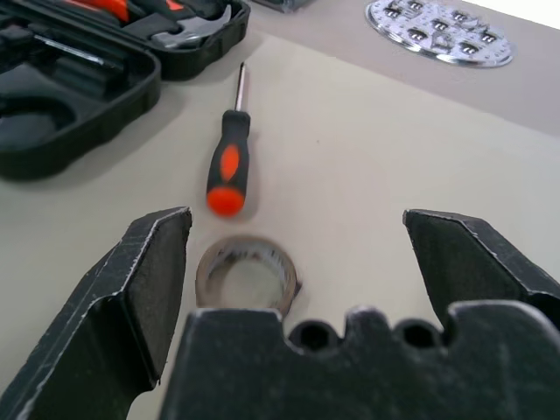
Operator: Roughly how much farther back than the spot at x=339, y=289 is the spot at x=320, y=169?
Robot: 6.3 centimeters, approximately.
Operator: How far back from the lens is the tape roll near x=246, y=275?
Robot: It's about 17.6 centimeters away.
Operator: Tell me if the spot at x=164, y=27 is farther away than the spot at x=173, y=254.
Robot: Yes.
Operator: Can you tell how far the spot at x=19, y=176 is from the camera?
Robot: The spot at x=19, y=176 sits about 19.2 centimeters away.
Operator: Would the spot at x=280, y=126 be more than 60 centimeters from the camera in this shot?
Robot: No.
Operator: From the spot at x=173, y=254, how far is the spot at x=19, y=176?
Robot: 16.3 centimeters
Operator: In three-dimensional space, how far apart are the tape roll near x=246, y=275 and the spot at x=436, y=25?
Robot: approx 45.3 centimeters
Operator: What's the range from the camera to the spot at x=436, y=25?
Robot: Around 45.7 centimeters.
